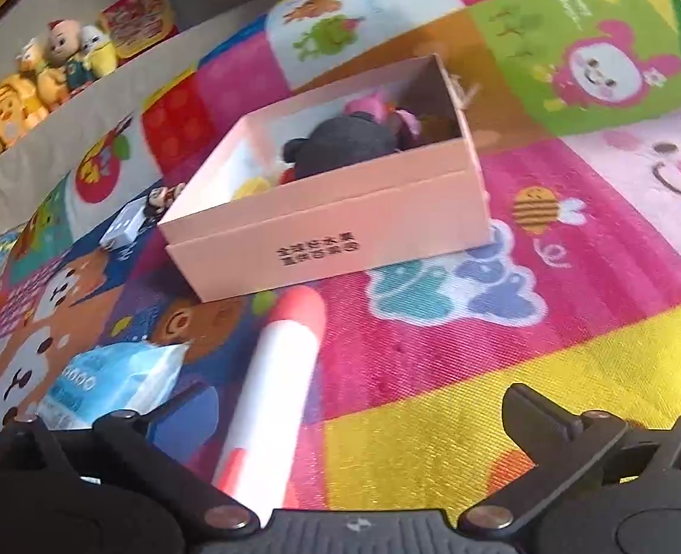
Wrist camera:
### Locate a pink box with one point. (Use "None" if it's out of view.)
(328, 218)

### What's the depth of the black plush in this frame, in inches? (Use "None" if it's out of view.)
10.6 in.

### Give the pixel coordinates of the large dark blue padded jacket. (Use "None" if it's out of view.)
None

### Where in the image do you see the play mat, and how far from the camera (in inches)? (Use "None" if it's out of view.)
(561, 355), 7.0 in

